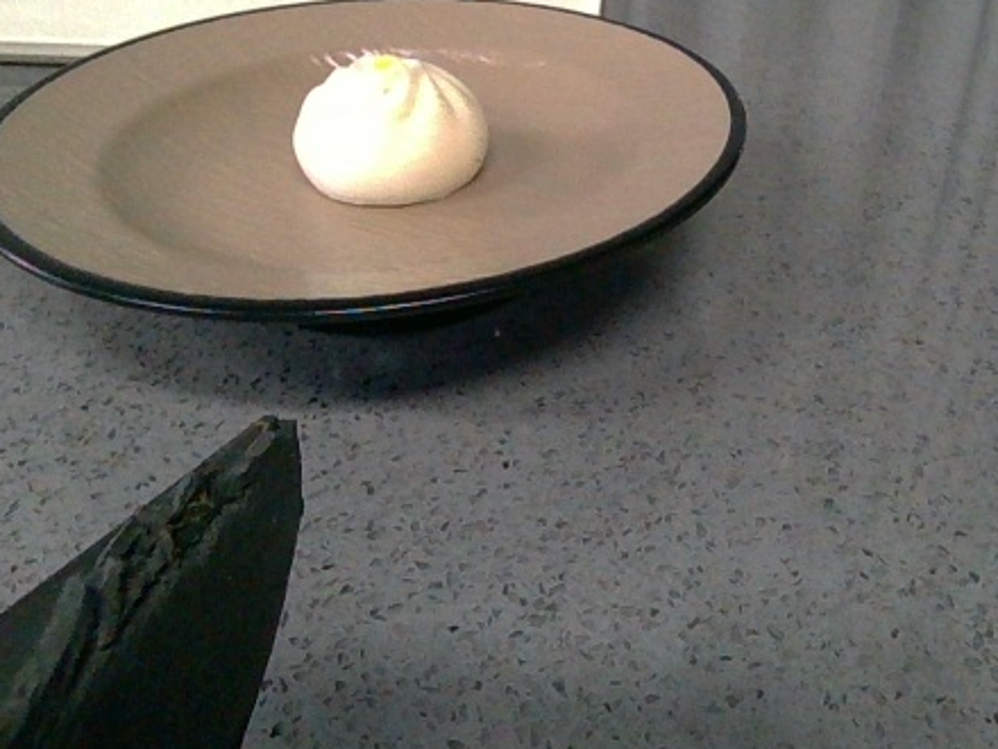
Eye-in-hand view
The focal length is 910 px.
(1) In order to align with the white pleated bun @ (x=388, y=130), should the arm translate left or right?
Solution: Left
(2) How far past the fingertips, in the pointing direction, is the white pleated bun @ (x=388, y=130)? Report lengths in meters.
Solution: Roughly 0.163 meters
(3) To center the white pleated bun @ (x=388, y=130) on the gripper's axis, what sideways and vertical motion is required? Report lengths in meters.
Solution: Left: 0.062 meters, then down: 0.032 meters
